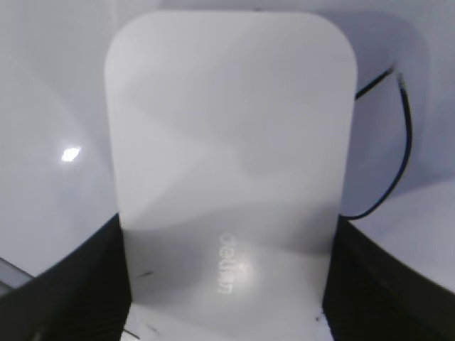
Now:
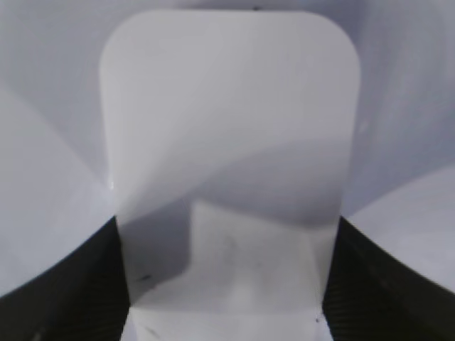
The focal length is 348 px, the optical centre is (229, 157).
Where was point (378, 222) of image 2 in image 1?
out of view
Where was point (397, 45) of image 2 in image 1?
out of view
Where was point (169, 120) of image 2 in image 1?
out of view
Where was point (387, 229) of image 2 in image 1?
out of view
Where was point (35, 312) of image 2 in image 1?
on the gripper
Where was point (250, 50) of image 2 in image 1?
out of view
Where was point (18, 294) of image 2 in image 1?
on the gripper
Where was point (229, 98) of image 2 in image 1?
out of view
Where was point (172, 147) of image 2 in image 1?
out of view
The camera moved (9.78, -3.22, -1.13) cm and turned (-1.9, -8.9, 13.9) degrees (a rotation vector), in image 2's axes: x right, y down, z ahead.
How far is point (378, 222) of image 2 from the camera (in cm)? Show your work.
Match in image 1: out of view, so can't triangulate
Depth by eye ≈ 12.3 cm
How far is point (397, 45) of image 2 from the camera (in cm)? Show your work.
Match in image 1: out of view, so can't triangulate
Depth by eye ≈ 9.3 cm
